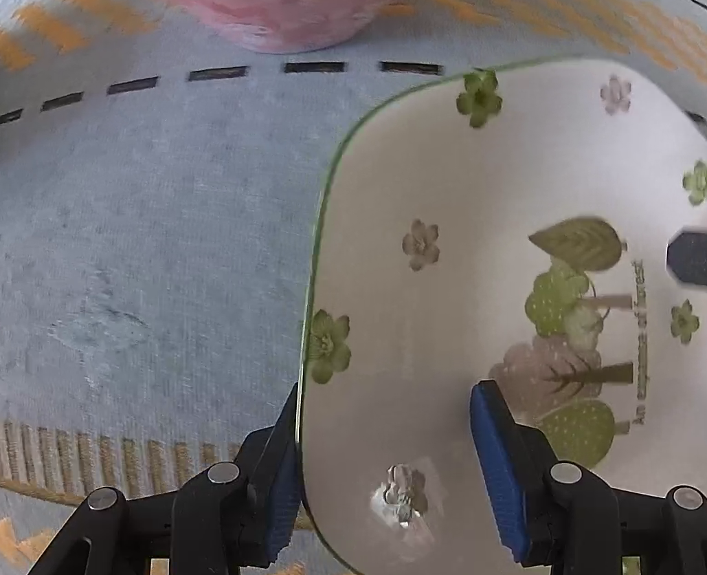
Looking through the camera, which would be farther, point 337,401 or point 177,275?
point 177,275

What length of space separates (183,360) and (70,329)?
0.162 ft

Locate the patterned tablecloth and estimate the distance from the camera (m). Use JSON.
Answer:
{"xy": [121, 250], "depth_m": 0.137}

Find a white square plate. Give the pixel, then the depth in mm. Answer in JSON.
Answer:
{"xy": [534, 250], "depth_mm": 139}

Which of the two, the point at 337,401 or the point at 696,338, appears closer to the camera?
the point at 337,401

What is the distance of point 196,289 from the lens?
0.446 ft

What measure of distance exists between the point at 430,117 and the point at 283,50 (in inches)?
2.80

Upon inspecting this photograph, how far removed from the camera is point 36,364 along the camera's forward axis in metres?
0.128

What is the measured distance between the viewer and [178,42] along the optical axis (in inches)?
5.98

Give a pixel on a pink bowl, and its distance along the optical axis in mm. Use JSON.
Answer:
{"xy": [294, 4], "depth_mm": 105}

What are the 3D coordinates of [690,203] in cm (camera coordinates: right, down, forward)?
(14.1, -3.5, 13.3)

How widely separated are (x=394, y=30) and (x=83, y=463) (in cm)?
21.3

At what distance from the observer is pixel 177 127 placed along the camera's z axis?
0.476ft

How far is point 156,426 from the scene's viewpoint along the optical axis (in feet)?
0.419

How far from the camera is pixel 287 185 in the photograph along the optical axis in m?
0.143

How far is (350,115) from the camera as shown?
148 mm

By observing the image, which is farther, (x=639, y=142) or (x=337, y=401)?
(x=639, y=142)

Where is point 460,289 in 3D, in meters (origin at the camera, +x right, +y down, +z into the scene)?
(0.034, 0.001, 0.132)

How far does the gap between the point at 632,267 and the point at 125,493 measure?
211 millimetres

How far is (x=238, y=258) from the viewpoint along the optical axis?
138 millimetres
